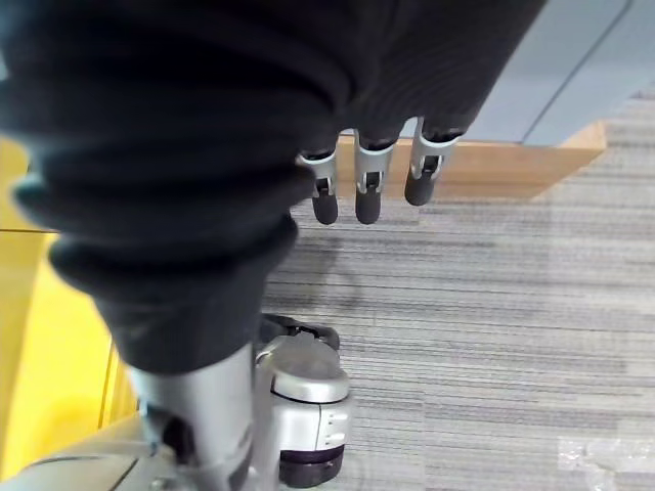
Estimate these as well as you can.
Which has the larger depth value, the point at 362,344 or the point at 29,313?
Looks like the point at 362,344.

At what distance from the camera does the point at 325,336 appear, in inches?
Around 22 inches.

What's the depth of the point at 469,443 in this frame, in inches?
I'd say 22 inches.

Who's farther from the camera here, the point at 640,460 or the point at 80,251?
The point at 640,460, it's more distant.

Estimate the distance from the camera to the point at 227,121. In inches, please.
Estimated at 2 inches.

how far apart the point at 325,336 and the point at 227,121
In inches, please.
The distance is about 21 inches.

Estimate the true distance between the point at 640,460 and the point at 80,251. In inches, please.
About 32 inches, straight-line.

